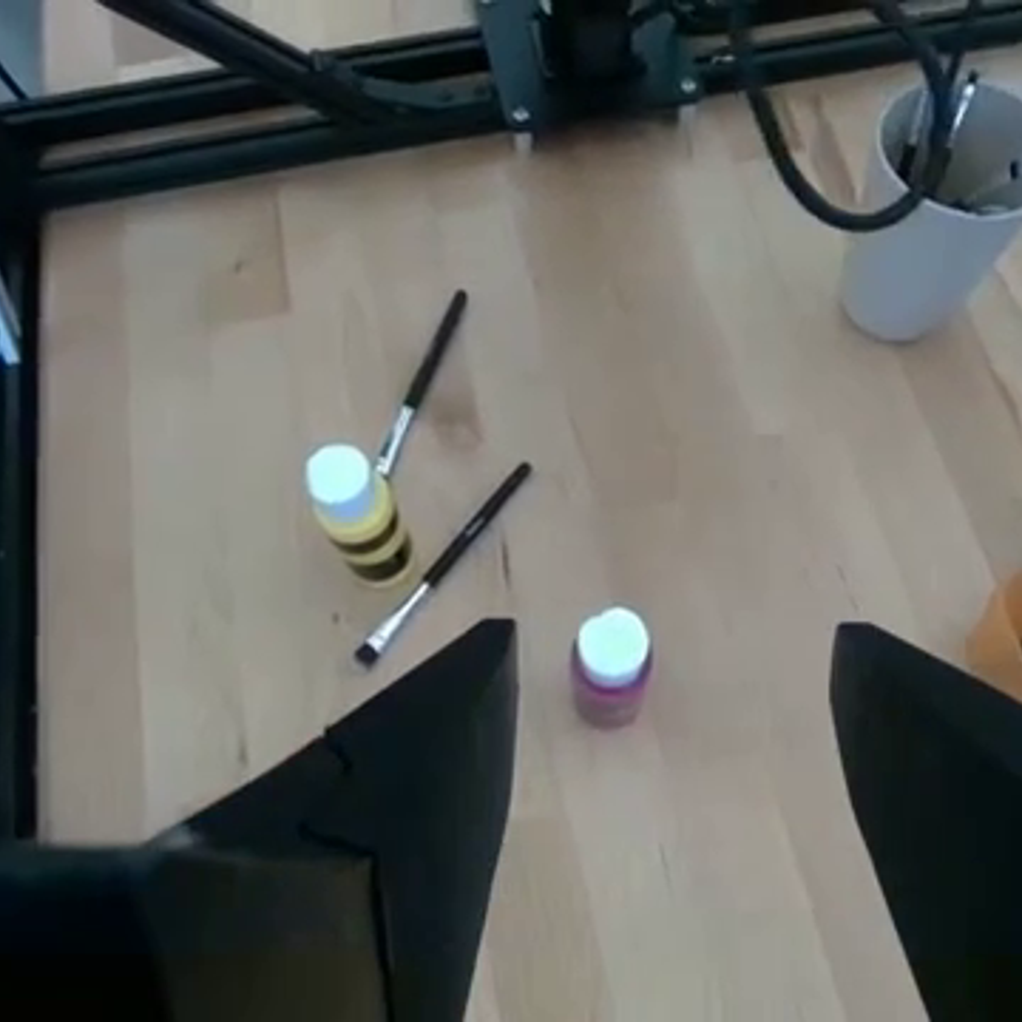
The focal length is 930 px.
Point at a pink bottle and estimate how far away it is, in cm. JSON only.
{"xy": [611, 651], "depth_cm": 34.9}
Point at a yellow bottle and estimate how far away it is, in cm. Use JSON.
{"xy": [353, 498], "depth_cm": 37.8}
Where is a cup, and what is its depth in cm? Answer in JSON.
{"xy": [921, 265], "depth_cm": 45.1}
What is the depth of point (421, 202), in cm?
56.2
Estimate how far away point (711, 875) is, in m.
0.410
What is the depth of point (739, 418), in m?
0.503
